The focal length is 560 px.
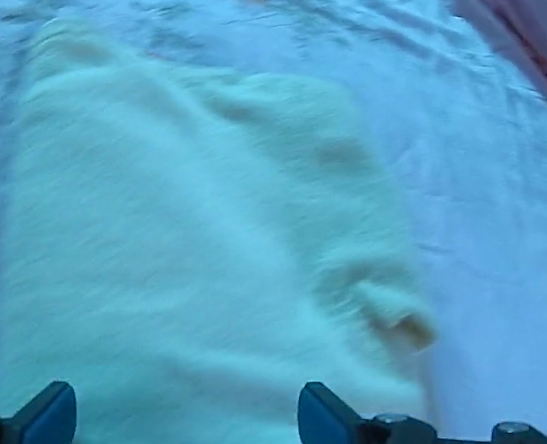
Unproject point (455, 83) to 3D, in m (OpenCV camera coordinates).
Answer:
(0.180, -0.136, 0.517)

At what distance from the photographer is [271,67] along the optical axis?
37.9 centimetres

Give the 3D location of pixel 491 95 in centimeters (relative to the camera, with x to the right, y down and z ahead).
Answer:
(23.0, -13.2, 54.5)

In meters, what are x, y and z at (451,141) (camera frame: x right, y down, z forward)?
(0.146, -0.066, 0.437)

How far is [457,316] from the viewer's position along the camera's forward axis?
313 millimetres

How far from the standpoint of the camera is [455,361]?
29.0 centimetres

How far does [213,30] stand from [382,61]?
16.0 cm

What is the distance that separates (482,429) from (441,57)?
0.389 m

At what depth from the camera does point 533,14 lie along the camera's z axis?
0.662 metres

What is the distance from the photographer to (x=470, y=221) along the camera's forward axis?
0.380 meters

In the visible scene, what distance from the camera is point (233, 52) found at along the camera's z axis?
1.216 feet

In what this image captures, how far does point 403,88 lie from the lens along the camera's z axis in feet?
1.484

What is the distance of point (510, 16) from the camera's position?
67.9 centimetres

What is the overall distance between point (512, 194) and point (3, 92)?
38.5cm

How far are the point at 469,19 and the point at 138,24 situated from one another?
48.3cm

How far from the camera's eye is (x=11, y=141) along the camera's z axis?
0.243 m
